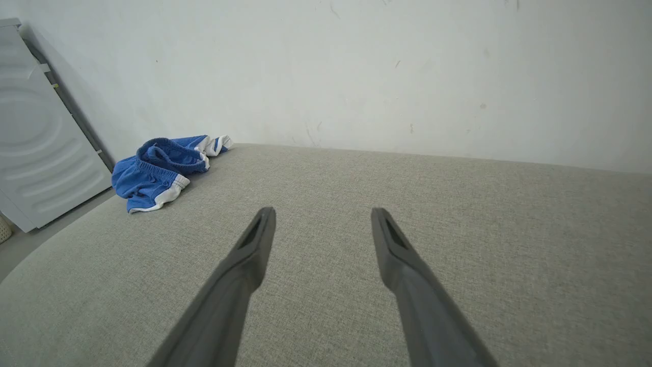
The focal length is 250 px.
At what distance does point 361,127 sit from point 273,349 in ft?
1.586

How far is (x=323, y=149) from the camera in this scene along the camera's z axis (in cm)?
49.6

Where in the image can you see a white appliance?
[35, 137]

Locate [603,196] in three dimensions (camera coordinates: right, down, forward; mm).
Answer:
(301, 16, 257)

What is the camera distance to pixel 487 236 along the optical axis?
0.232 metres

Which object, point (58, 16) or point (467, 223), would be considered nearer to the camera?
point (467, 223)

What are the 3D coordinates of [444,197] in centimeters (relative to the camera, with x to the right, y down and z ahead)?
(13.9, 1.8, 29.2)

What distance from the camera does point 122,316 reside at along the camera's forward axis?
0.783ft

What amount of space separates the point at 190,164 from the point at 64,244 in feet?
0.729

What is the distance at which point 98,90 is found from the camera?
1.104 metres

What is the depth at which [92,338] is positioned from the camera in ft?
0.755

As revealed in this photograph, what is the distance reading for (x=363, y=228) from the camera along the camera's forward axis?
0.869 ft

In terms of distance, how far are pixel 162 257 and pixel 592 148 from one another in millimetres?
650

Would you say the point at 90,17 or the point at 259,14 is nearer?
the point at 259,14

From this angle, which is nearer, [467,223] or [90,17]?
[467,223]

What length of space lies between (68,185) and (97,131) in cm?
32.8

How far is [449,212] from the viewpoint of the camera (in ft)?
0.873

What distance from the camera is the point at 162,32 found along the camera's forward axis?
27.99 inches
